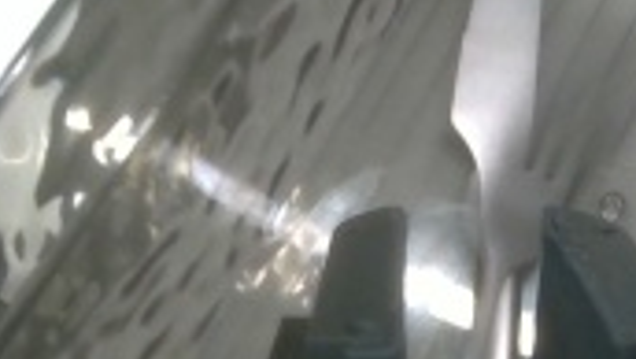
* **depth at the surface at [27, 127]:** 15.3 centimetres.
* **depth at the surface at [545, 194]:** 20.1 centimetres.
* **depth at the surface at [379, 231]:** 10.0 centimetres.
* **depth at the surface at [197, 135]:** 15.6 centimetres.
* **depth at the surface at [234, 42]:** 15.3 centimetres.
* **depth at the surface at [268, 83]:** 17.3 centimetres.
